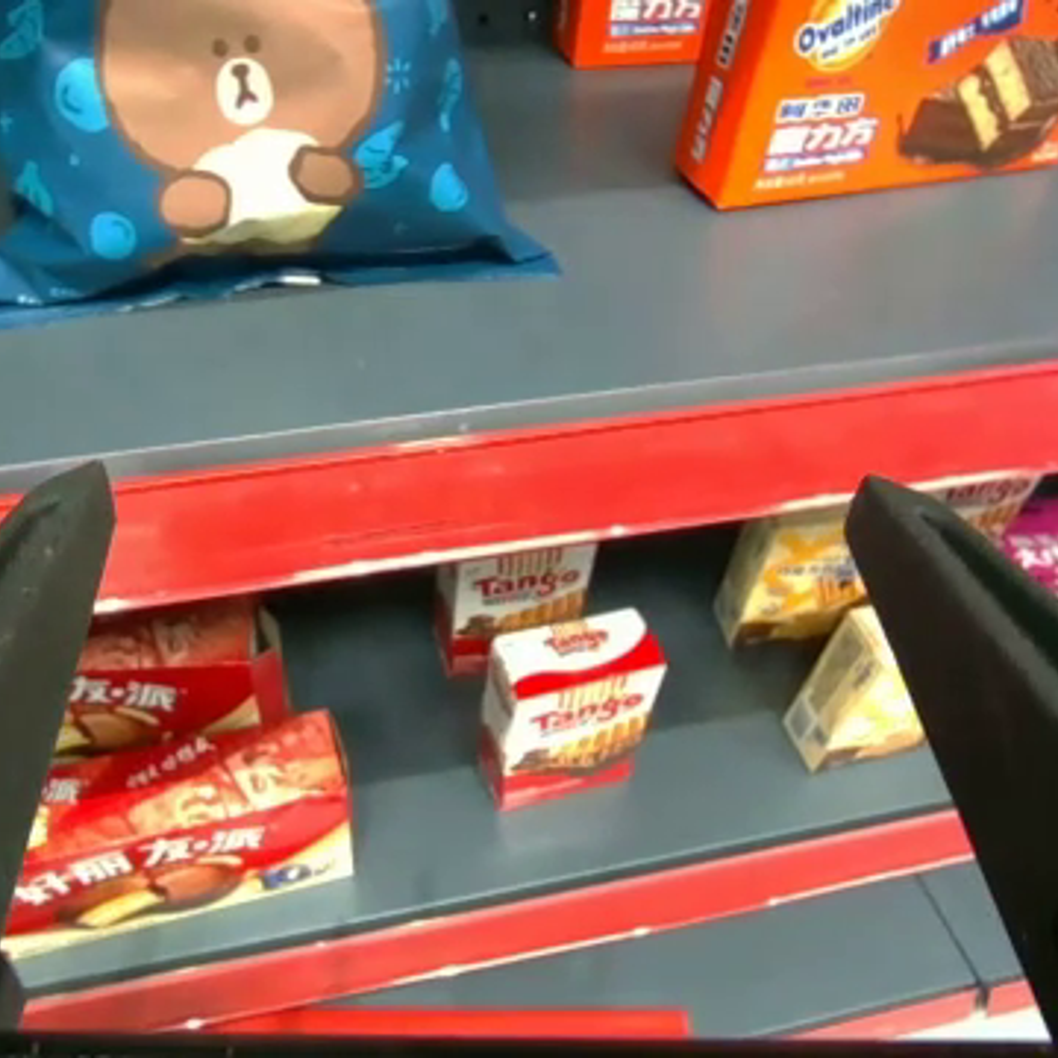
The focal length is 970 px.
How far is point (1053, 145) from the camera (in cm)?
43.4
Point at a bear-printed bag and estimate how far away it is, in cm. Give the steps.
Location: (230, 136)
Endpoints: (4, 164), (489, 164)
Span in the image = 489 − 4 = 485 px
Physical span ≈ 16.7 cm
Depth = focal length × physical span ÷ span in the image = 970 × 16.7 ÷ 485 = 33.4 cm
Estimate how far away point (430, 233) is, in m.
0.357
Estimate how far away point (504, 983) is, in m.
0.698
